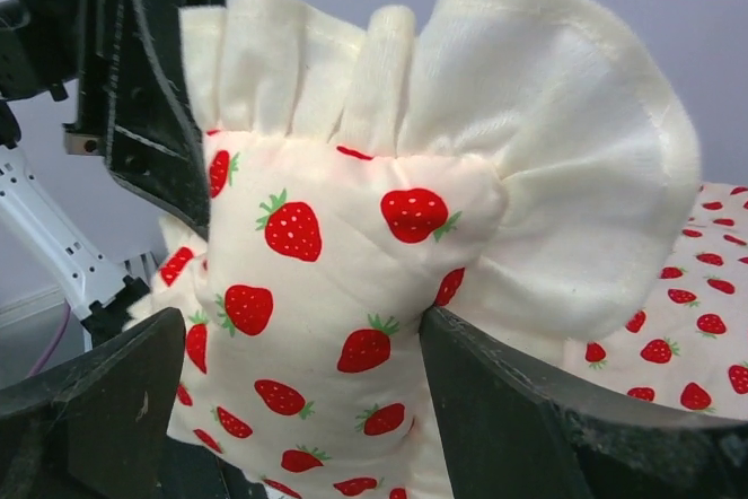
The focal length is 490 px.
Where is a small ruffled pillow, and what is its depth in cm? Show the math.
Position in the image: (467, 156)
Edge pixels: (211, 213), (649, 286)
Span in pixels = √((649 - 211)² + (286 - 213)²) = 444 px
Physical span ≈ 12.4 cm
Depth = focal length × physical span / span in pixels = 490 × 12.4 / 444 = 13.7 cm
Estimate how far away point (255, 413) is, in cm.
16.4
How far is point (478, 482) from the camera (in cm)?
10.2
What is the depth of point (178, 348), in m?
0.143
